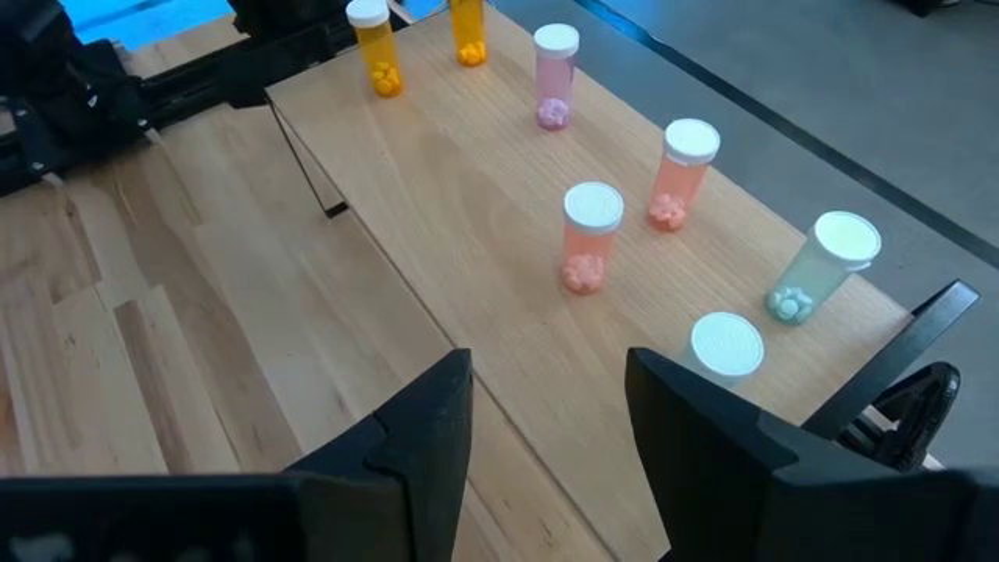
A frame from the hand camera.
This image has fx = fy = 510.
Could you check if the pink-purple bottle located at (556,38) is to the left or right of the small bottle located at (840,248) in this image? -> left
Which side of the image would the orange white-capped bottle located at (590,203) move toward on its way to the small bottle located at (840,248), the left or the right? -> right
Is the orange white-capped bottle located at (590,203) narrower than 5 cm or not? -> yes
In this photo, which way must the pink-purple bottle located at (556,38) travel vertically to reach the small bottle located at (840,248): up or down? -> down
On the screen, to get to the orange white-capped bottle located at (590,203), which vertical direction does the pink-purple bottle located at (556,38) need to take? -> down
